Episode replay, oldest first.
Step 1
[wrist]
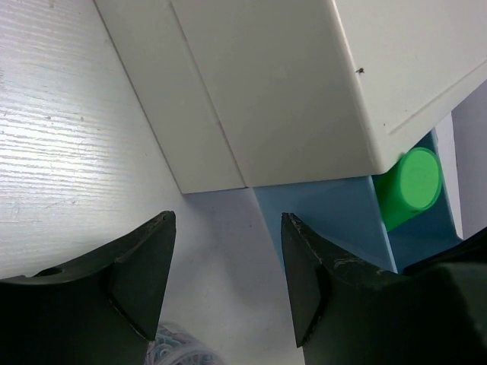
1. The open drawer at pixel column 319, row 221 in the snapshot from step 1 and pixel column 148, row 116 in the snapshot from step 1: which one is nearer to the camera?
the open drawer at pixel column 319, row 221 in the snapshot from step 1
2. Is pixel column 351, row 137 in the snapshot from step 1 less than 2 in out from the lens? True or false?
false
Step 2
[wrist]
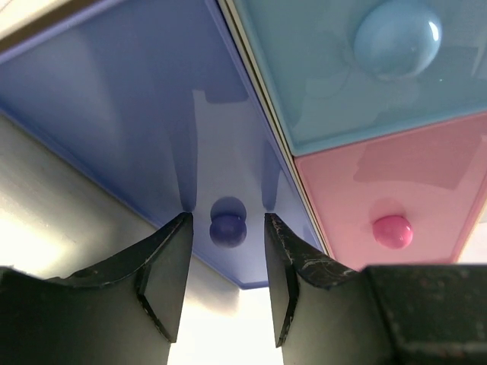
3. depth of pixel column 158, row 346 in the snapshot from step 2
3.8 in
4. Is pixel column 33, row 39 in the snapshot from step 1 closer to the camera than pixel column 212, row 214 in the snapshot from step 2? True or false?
false
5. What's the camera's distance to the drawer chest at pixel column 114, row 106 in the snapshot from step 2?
3.8 in
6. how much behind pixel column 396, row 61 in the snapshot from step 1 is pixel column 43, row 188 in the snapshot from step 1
2.4 in
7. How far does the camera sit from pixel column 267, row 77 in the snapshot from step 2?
3.5 in
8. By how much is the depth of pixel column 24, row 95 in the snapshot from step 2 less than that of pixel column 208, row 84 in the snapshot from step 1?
2.5 in
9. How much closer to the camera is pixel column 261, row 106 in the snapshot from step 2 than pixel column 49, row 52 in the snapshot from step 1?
3.6 in
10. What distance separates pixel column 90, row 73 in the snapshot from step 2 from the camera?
3.4 in
